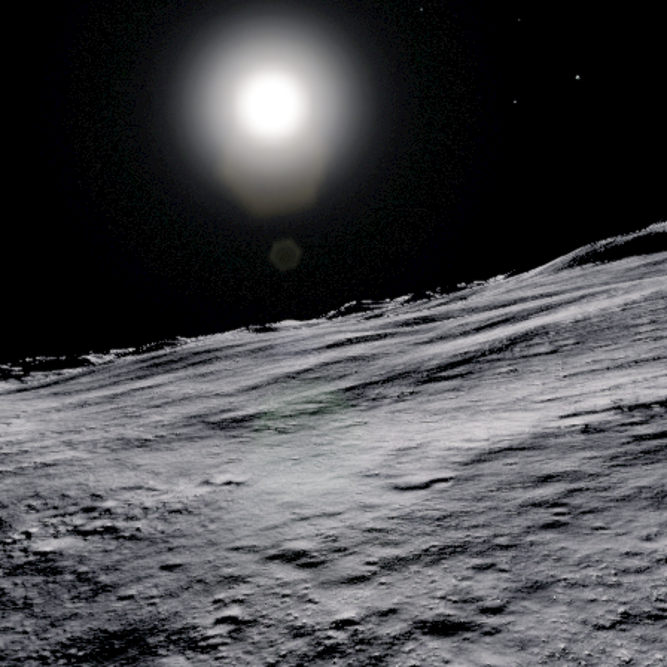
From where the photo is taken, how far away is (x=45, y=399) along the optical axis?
72.5 m

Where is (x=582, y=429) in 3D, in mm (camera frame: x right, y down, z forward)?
(8594, 3301, 17874)

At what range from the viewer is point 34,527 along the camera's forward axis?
18111 millimetres

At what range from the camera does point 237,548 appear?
45.2 ft

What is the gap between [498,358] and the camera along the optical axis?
33396mm

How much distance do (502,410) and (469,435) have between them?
3608 mm

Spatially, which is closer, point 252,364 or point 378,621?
point 378,621

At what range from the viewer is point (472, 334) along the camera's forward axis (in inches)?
2115

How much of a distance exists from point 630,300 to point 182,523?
40.7m

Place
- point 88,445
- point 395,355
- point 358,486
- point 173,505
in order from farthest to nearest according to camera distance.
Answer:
point 395,355, point 88,445, point 173,505, point 358,486

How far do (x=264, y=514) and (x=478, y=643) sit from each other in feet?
28.5

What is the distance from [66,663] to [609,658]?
10.2 metres

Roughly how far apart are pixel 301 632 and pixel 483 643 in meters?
3.37

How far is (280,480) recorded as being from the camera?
62.0 ft

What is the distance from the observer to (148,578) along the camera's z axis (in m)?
13.1

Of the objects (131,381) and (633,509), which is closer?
(633,509)

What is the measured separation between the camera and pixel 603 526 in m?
11.4

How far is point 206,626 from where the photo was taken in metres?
10.5

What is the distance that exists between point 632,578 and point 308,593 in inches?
244

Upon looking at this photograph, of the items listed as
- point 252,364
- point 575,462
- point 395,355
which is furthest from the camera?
point 252,364

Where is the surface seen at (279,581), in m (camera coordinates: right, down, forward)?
(-1.35, 5.82, 11.67)

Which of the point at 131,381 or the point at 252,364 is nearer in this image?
the point at 252,364

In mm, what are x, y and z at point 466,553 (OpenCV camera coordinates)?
(2880, 4841, 11332)
